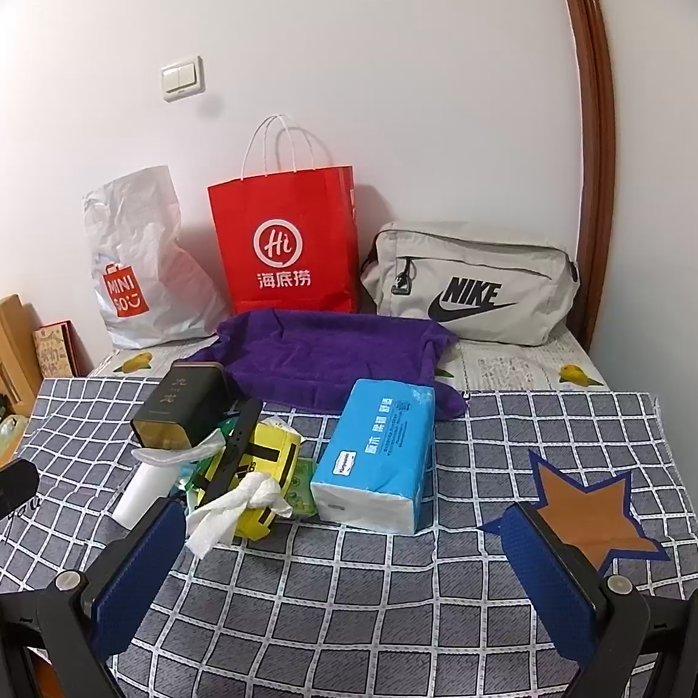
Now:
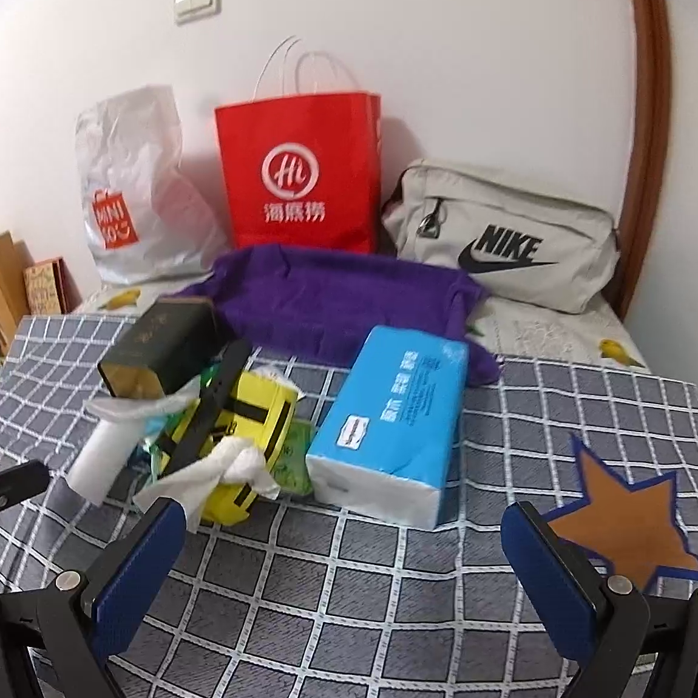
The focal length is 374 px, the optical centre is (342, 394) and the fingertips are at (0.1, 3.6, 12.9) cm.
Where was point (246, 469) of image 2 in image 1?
[266, 495]
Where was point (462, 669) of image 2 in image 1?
[442, 635]
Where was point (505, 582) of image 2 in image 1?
[472, 568]
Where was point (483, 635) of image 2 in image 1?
[457, 608]
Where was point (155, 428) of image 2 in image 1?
[187, 471]
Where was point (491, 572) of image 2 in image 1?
[461, 561]
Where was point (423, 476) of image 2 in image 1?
[399, 491]
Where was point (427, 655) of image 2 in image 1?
[414, 625]
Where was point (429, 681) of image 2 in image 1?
[417, 644]
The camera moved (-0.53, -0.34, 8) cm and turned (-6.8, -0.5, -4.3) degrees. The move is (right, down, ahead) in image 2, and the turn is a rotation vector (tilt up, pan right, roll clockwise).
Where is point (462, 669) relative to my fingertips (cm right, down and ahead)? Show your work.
In image 1: (442, 635)
Lens distortion: too large to triangulate
Depth by eye ≈ 16.1 cm
Right of the camera ≈ 6.7 cm
Down from the camera ≈ 15.5 cm
From the fingertips = (right, down, depth) - fingertips = (6.7, 15.5, 16.1) - (0.1, 3.6, 12.9) = (6.6, 11.9, 3.2) cm
Would closing now pinch that exact spot? no
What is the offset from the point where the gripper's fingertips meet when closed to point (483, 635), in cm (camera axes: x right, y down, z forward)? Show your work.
In image 1: (457, 608)
Lens distortion: too large to triangulate
Depth by eye ≈ 17.4 cm
Right of the camera ≈ 8.2 cm
Down from the camera ≈ 14.0 cm
From the fingertips = (right, down, depth) - fingertips = (8.2, 14.0, 17.4) - (0.1, 3.6, 12.9) = (8.1, 10.4, 4.5) cm
Would closing now pinch that exact spot? no
